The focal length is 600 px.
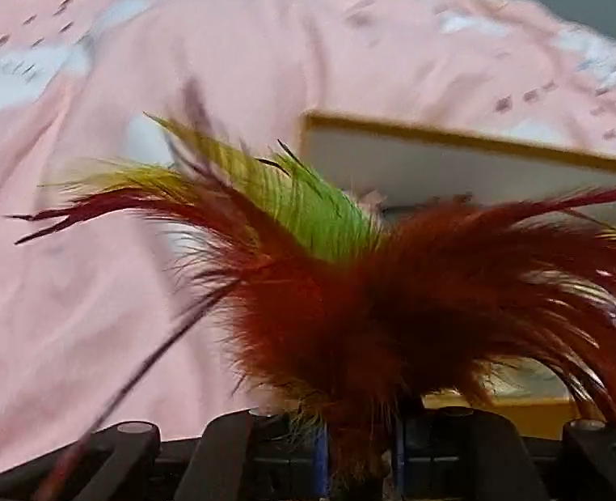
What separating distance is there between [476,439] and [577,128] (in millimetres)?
524

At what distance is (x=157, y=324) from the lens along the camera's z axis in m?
0.324

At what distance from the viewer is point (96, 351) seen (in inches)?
11.78

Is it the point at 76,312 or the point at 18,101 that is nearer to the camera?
the point at 76,312

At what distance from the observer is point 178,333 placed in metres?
0.308

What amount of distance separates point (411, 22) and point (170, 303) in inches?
19.63

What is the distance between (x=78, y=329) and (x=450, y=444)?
255 millimetres

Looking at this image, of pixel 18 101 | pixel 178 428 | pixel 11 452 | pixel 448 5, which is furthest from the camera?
pixel 448 5

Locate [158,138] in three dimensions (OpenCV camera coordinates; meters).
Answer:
(-0.099, -0.072, 0.380)

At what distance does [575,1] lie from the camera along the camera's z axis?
1.853m

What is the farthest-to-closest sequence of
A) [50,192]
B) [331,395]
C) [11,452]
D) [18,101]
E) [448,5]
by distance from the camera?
[448,5]
[18,101]
[50,192]
[11,452]
[331,395]

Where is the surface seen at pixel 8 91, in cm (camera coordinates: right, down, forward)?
(-25.6, -13.1, 45.3)

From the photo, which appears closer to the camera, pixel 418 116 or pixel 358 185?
pixel 358 185

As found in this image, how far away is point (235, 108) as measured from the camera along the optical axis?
1.437ft

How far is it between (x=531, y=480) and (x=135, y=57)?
0.412 metres

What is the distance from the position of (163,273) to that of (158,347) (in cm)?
5.0

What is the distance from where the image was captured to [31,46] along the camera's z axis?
544 mm

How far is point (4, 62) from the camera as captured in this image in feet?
1.623

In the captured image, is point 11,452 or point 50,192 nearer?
point 11,452

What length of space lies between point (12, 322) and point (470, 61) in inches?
18.02

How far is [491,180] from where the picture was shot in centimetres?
38.7

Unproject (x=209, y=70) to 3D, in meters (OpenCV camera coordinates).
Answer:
(-0.077, -0.138, 0.445)

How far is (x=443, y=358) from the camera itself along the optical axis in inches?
4.31
